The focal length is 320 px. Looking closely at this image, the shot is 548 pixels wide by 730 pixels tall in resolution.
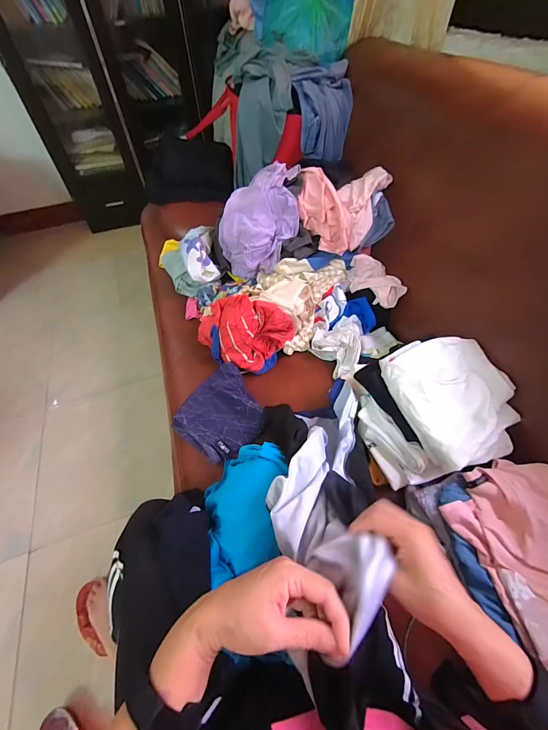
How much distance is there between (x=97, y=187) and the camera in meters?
1.696

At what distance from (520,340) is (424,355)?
228 millimetres

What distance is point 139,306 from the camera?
143.3 centimetres

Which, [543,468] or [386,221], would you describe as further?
[386,221]

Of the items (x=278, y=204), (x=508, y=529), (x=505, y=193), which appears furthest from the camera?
(x=278, y=204)

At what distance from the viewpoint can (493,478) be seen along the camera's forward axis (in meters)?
0.481

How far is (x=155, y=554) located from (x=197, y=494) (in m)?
0.133

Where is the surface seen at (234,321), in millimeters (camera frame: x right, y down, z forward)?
(-85, -94, 688)

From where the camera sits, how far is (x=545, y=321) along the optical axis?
1.917ft

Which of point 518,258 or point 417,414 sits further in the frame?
point 518,258

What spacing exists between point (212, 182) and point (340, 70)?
444 millimetres

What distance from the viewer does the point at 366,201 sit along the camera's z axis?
717 millimetres

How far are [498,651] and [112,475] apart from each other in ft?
3.231

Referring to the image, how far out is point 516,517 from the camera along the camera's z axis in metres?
0.448

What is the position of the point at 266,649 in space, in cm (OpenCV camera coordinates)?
(-0.6, 22.9, 25.6)

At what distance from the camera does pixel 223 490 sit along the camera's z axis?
0.536m

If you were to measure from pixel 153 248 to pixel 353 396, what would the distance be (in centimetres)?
81.5

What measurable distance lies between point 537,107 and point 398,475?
670mm

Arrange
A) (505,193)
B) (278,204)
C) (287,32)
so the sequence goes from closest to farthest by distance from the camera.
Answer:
(505,193), (278,204), (287,32)

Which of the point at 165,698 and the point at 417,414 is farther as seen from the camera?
the point at 417,414

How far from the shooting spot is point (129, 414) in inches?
43.32

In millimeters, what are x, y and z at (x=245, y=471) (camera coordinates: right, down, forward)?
(-46, 175, 521)

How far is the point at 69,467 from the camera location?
0.996m
